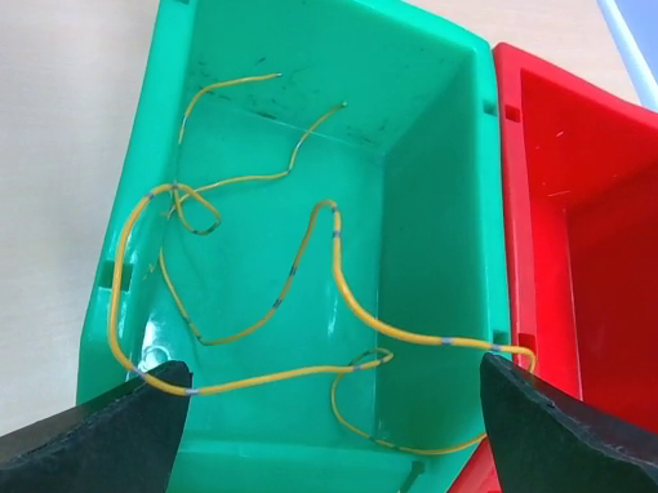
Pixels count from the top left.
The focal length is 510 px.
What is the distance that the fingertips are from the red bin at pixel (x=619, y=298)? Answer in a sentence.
Measured from the fingertips, the red bin at pixel (x=619, y=298) is 7.0 inches away.
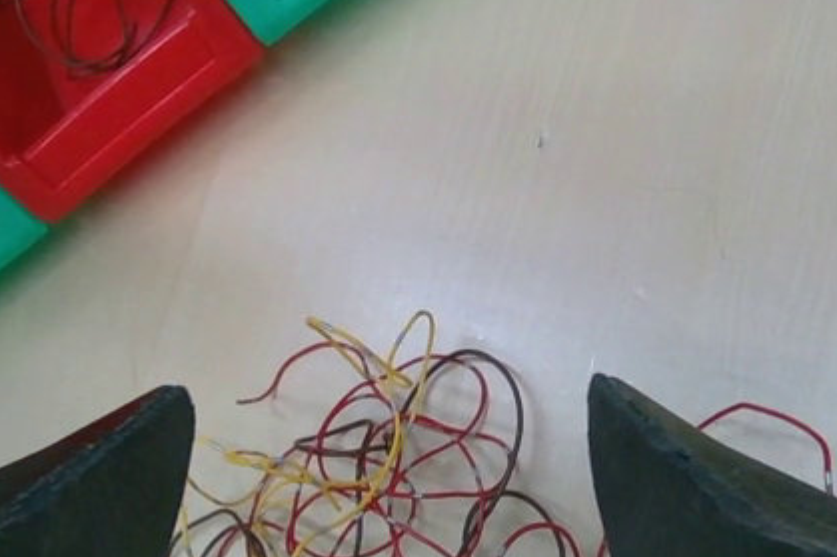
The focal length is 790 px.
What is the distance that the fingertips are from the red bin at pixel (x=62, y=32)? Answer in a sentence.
Measured from the fingertips, the red bin at pixel (x=62, y=32) is 12.9 inches away.
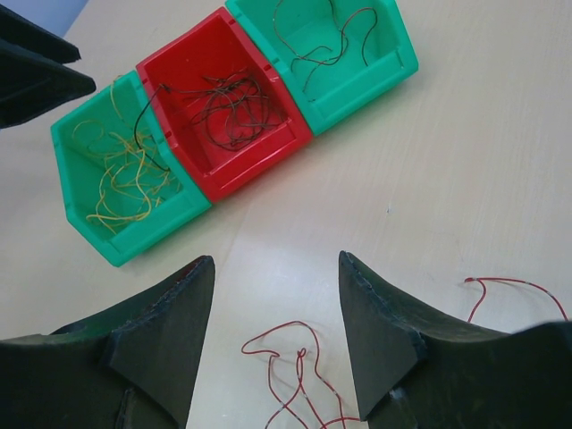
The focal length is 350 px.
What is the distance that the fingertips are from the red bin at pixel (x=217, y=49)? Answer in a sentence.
Measured from the fingertips, the red bin at pixel (x=217, y=49) is 13.4 inches away.
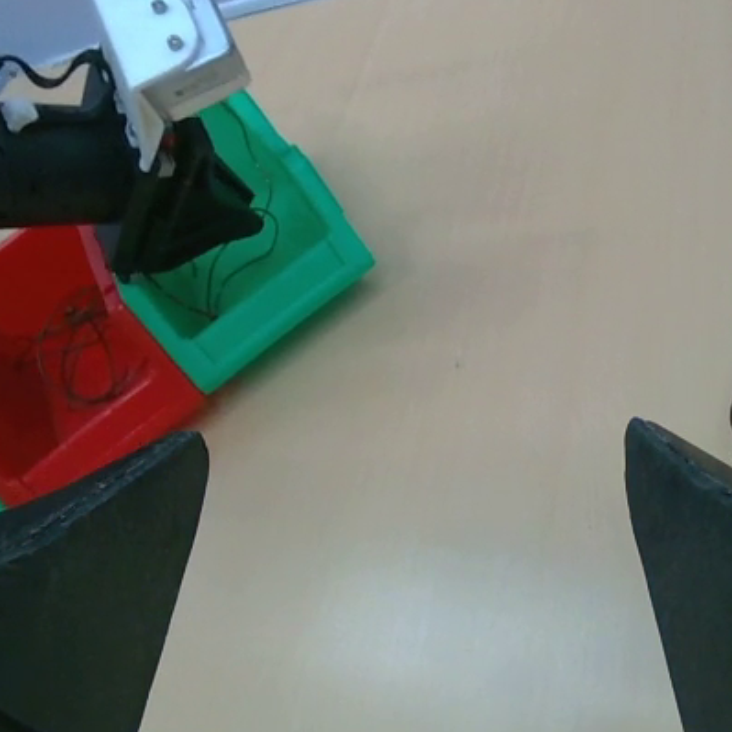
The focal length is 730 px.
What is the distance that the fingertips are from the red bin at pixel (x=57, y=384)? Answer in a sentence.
Measured from the fingertips, the red bin at pixel (x=57, y=384) is 16.7 inches away.
